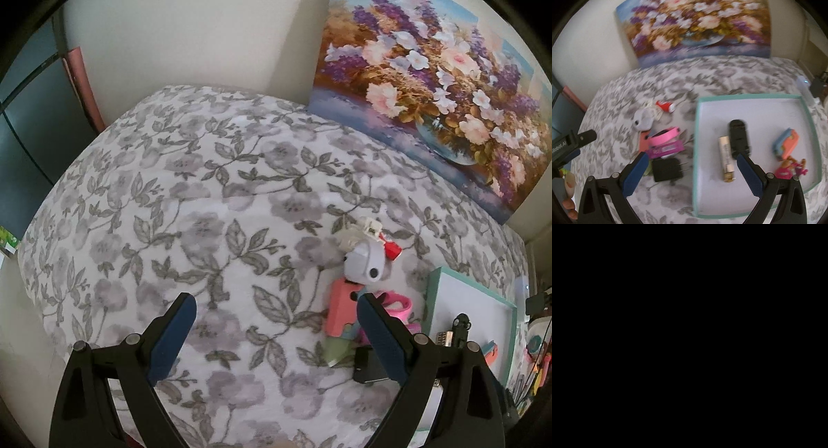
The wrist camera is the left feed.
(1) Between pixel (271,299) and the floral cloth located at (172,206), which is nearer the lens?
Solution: pixel (271,299)
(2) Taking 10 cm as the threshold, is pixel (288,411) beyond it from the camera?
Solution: yes
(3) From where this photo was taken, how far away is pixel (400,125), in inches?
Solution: approx. 13.3 in
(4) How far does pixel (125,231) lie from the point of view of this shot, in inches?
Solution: approx. 10.5 in
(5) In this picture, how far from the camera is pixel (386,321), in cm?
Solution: approx. 8.1 cm
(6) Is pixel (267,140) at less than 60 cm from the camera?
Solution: yes
